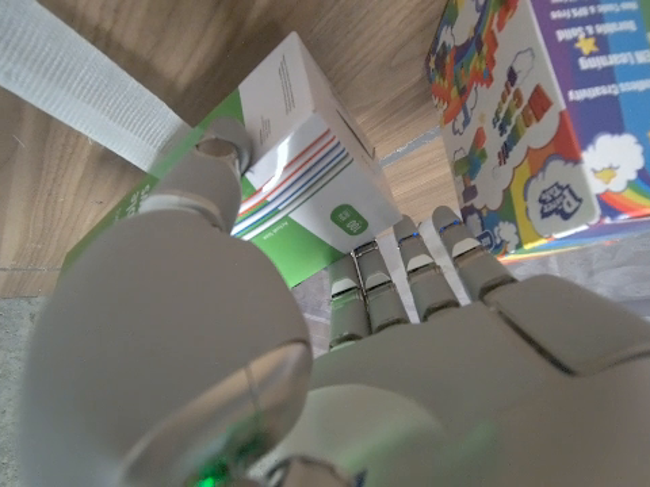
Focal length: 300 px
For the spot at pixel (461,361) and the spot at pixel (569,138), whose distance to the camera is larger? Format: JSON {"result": "spot at pixel (569,138)"}
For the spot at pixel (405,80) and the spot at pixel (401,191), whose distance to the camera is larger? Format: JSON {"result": "spot at pixel (401,191)"}
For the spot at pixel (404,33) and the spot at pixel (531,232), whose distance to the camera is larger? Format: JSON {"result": "spot at pixel (404,33)"}
